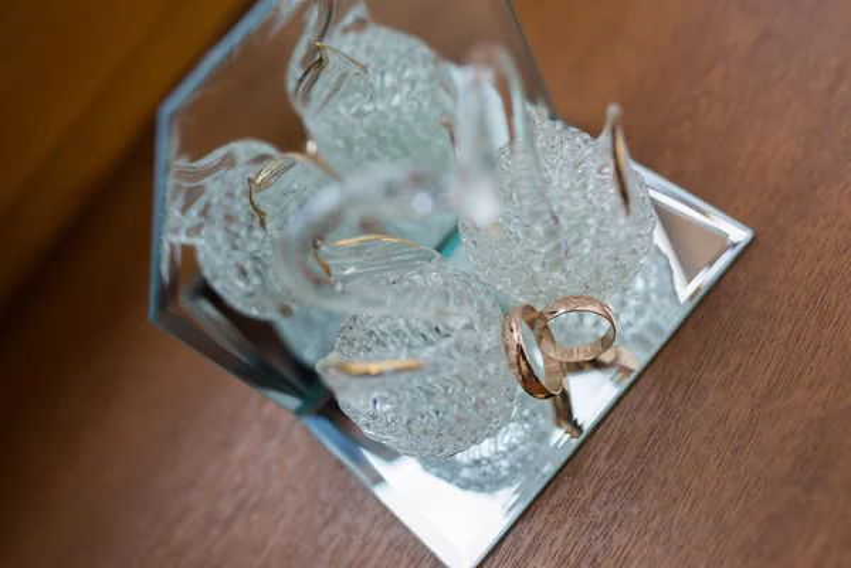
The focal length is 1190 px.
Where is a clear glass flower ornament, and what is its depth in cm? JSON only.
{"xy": [399, 320], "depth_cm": 24.2}
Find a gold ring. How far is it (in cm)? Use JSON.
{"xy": [522, 355], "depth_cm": 24.3}
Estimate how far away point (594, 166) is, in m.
0.246
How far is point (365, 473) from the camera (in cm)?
29.2
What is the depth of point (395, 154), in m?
0.298
